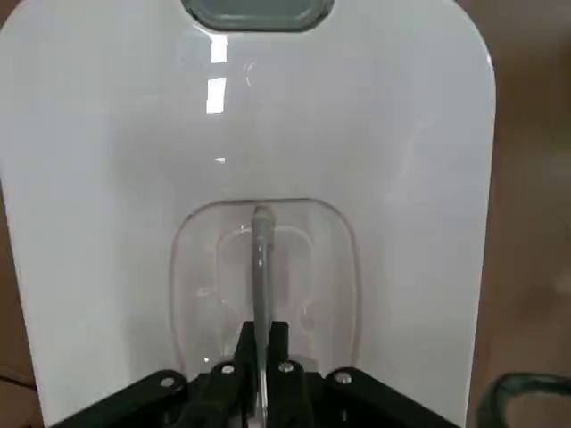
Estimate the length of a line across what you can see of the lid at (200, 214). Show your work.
Actual size ≈ 22.0 cm
Endpoints: (7, 214), (486, 214)
Size in the image = 486 - 7 = 479 px
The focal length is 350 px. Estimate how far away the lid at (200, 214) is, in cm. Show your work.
Depth = focal length × actual size / size in the image = 350 × 22.0 / 479 = 16.1 cm
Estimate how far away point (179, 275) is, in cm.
16.3
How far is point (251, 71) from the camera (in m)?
0.15
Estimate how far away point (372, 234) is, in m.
0.17
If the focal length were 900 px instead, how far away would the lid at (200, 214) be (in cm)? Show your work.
Depth = focal length × actual size / size in the image = 900 × 22.0 / 479 = 41.3 cm
